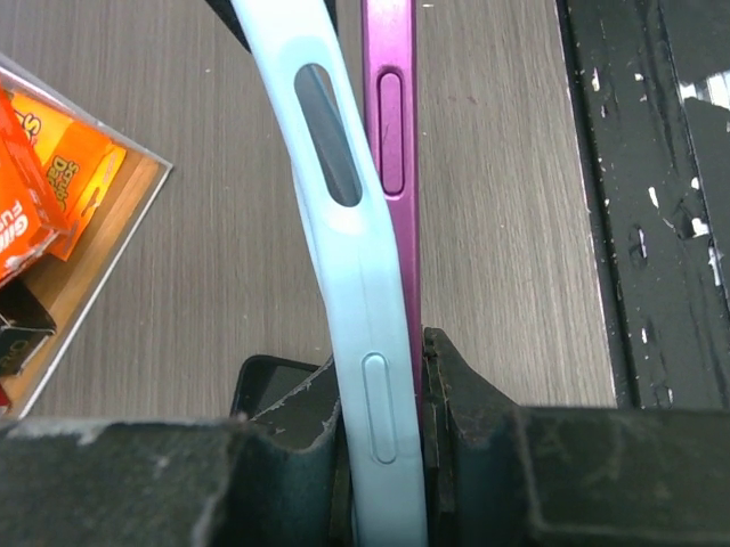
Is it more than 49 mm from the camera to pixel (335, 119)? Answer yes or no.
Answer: yes
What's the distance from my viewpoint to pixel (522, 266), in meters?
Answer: 0.324 m
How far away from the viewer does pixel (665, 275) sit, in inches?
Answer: 11.7 in
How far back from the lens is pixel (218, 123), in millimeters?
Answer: 421 mm
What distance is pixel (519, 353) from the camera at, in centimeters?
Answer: 31.3 cm
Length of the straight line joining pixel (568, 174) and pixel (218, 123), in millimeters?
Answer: 283 mm
